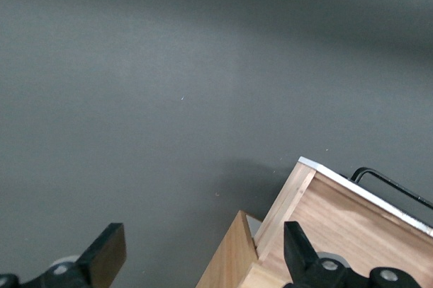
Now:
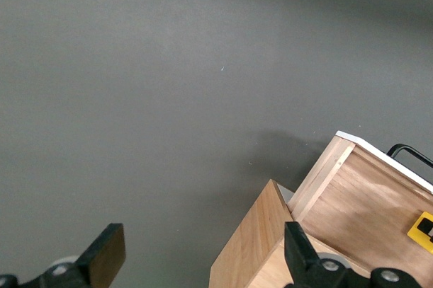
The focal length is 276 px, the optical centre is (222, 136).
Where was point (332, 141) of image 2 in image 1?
[294, 168]
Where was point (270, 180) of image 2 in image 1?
[239, 212]
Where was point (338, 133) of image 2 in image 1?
[300, 159]
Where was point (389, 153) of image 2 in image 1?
[353, 177]
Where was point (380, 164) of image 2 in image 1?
[343, 190]
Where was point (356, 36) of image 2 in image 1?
[314, 60]
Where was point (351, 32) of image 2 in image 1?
[309, 56]
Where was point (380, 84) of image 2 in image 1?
[342, 107]
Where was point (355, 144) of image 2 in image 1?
[315, 171]
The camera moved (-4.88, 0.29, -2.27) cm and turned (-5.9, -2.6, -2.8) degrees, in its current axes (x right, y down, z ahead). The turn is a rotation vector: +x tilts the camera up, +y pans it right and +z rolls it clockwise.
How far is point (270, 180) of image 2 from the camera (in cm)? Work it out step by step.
Same point in image 1: (239, 212)
Lens distortion: small
Without the rotation = (239, 212) rotated by (5.9, 2.6, 2.8) degrees = (248, 183)
Disparity in x = 248 − 270 = -22 px
Pixels from centre = 248 − 222 = 26 px
Depth = (focal length × move right − pixels from centre × move ahead) / disparity = (276 × (-4.88) − 26 × (-2.27)) / (-22) = (-1346.88 − (-59.02)) / (-22) = -1287.86 / (-22) = 58.5 cm
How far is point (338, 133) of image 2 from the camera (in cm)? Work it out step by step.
Same point in image 1: (300, 159)
Lens distortion: small
Without the rotation = (300, 159) rotated by (5.9, 2.6, 2.8) degrees = (313, 135)
Disparity in x = 313 − 338 = -25 px
Pixels from centre = 313 − 222 = 91 px
Depth = (focal length × move right − pixels from centre × move ahead) / disparity = (276 × (-4.88) − 91 × (-2.27)) / (-25) = (-1346.88 − (-206.57)) / (-25) = -1140.31 / (-25) = 45.6 cm
